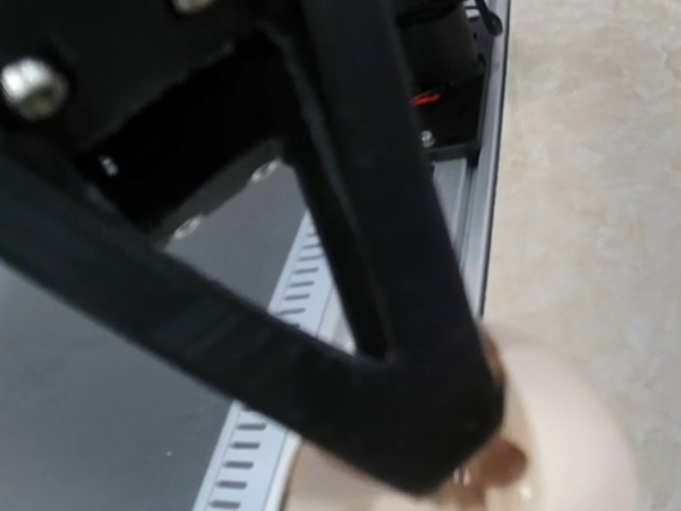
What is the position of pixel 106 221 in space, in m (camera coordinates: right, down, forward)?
(-0.023, -0.003, 0.062)

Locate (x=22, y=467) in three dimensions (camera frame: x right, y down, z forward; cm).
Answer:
(-19.7, 13.1, 37.0)

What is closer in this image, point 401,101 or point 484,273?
point 401,101

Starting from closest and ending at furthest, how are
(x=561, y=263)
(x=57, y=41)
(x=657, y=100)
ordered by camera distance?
1. (x=57, y=41)
2. (x=561, y=263)
3. (x=657, y=100)

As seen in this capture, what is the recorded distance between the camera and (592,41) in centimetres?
47.0

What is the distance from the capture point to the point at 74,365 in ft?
1.385

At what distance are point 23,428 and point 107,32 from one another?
40.2 cm

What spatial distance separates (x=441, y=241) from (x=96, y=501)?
0.326m

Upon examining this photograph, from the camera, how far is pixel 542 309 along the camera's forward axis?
312mm

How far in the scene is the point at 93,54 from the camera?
0.064 metres

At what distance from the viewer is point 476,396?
7.2 centimetres

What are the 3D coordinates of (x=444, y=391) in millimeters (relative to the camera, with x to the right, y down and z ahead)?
(12, 15, 71)

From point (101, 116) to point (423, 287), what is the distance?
0.130ft

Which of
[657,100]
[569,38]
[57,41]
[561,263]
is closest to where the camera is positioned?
[57,41]

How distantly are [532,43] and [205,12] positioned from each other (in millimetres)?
485

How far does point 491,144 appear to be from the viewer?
1.383 feet

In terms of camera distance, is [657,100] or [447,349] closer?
[447,349]

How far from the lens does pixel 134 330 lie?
6.3cm

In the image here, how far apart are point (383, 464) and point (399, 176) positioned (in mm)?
32

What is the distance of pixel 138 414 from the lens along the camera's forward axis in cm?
36.6

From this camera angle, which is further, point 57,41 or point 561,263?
point 561,263

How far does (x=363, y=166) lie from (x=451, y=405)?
28 mm

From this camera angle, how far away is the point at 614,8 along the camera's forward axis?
49.5 cm
